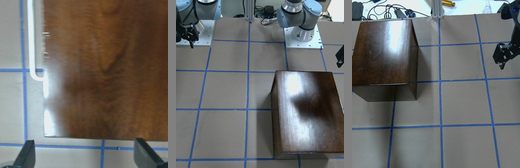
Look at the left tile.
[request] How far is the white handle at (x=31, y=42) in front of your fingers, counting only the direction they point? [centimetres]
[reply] About 32.3cm, forward only.
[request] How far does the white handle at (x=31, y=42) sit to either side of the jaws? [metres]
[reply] Something like 0.126m left.
